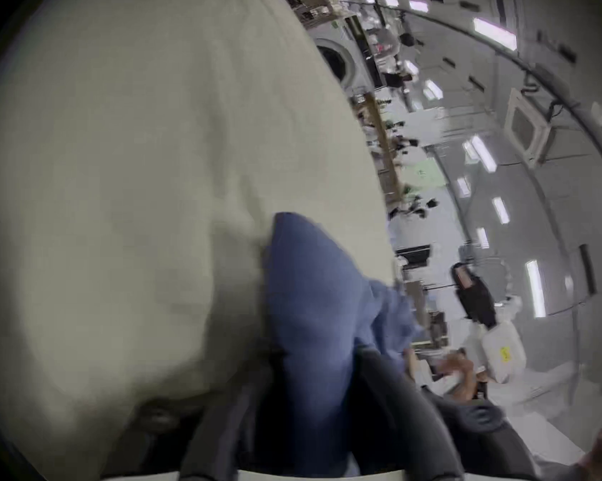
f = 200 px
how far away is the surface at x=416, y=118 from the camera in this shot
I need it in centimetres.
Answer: 509.5 cm
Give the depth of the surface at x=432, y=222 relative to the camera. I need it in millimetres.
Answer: 4665 mm
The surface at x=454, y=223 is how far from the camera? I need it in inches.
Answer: 178.9 in
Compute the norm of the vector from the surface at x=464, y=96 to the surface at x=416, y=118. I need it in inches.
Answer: 86.3 in
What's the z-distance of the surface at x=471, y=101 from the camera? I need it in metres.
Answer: 4.019 m
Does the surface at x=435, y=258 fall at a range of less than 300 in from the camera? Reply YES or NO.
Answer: YES
